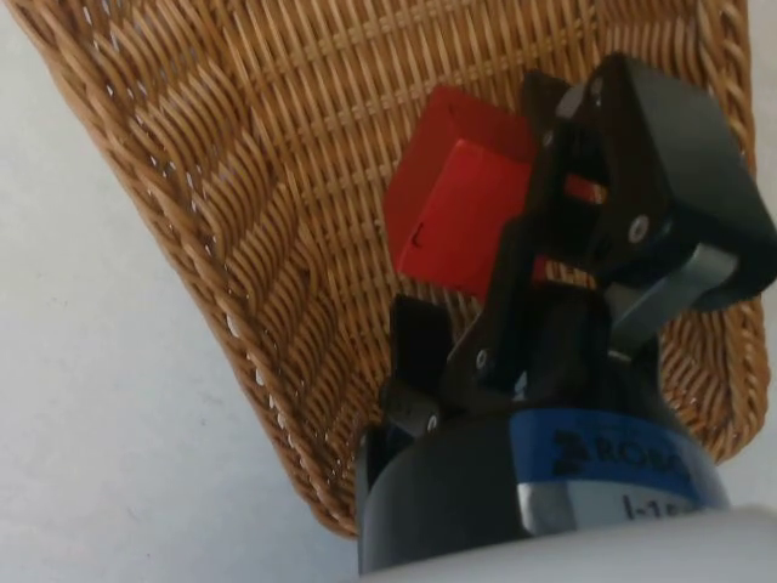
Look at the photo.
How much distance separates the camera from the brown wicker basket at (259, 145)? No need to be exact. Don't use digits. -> two hundred seventy-two millimetres
